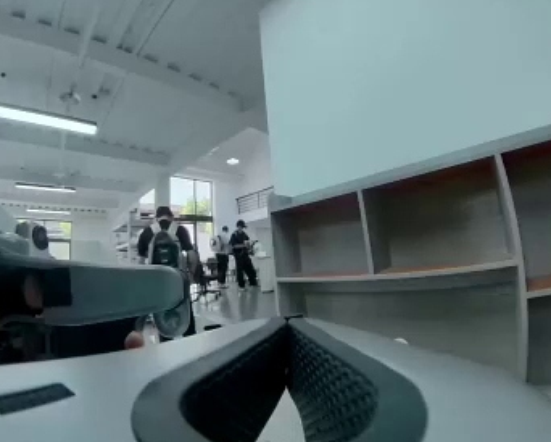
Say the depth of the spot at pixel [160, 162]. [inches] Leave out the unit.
150.9

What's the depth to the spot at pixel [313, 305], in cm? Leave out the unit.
79.0

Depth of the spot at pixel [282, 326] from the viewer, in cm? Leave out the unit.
10.7

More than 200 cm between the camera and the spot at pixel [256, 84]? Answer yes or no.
Yes.

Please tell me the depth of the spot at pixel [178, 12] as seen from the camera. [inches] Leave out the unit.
53.9

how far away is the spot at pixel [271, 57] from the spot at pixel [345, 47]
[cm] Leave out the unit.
40.2

